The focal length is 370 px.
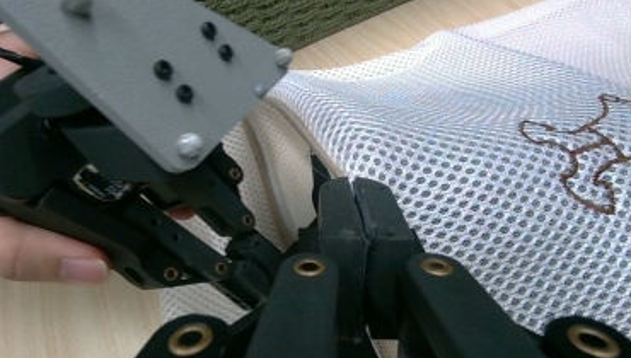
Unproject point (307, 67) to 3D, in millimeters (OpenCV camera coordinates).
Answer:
(-6, -95, 317)

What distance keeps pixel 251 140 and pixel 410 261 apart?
0.139 meters

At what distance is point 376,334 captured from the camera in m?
0.097

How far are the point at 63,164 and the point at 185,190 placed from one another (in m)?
0.048

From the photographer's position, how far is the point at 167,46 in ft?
0.238

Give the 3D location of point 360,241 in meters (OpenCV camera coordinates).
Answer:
(0.012, 0.016, 0.094)

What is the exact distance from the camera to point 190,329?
7.1 cm

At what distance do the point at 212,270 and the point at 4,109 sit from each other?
0.086 m

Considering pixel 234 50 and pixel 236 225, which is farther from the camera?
pixel 236 225

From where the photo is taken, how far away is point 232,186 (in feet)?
0.536

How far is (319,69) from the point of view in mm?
316

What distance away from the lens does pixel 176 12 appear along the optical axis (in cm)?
7.4

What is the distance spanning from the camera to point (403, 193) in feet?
0.498

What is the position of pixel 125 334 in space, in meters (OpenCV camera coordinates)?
(-0.107, 0.088, 0.207)

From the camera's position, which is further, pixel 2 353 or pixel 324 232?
pixel 2 353

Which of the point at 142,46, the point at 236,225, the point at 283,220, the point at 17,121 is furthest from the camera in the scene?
the point at 283,220

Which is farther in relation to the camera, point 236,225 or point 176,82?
point 236,225

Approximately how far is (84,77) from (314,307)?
0.057m

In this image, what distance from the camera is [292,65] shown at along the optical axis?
32.0 cm

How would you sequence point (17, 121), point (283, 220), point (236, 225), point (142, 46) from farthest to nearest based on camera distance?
point (283, 220) > point (236, 225) > point (17, 121) > point (142, 46)

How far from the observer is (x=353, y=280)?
9.4 centimetres

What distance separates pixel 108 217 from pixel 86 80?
0.168ft

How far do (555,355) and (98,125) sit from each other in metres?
0.102
